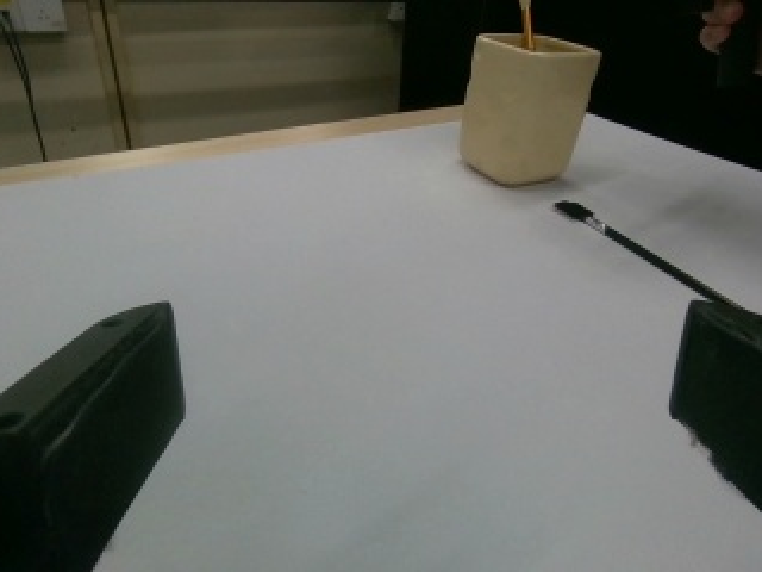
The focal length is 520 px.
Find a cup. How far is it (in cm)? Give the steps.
Location: (529, 86)
Endpoints: (464, 98), (579, 121)
Size in pixels = √((579 − 464)² + (121 − 98)²) = 117 px
Actual size ≈ 9.8 cm
Distance = focal length × actual size / size in pixels = 520 × 9.8 / 117 = 43.6 cm
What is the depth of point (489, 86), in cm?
42.5
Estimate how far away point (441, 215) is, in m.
0.40
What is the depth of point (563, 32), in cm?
99.4
